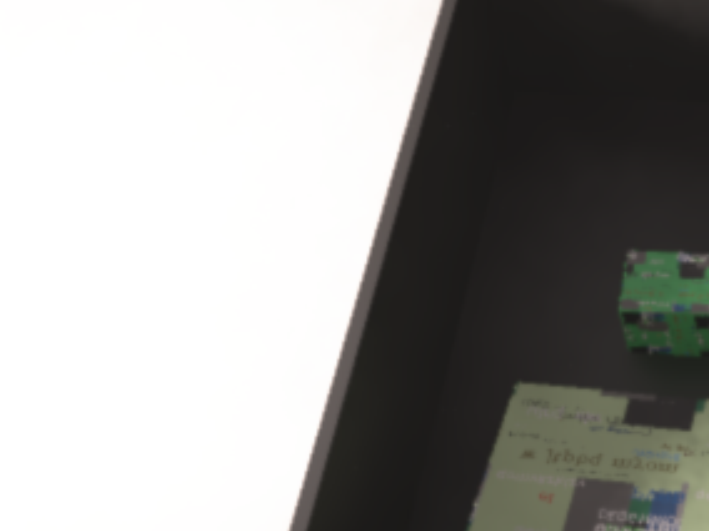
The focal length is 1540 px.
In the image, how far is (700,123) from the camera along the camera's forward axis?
4.731 feet

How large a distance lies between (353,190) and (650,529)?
50.5 centimetres

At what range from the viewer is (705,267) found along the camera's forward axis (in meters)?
1.271

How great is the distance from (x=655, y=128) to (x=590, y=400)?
324mm

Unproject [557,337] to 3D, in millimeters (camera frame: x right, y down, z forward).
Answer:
(179, 65, 1363)

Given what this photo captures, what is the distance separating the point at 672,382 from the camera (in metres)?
1.310

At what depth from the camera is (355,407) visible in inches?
45.78

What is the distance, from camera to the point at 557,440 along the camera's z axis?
1233mm

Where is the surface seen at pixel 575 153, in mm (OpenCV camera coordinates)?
(209, -107, 1462)

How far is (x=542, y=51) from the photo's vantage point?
1.452m

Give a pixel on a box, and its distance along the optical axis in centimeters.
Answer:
(695, 305), 125.6 centimeters

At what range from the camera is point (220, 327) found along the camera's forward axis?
1.466 meters

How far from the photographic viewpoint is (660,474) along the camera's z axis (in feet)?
3.888
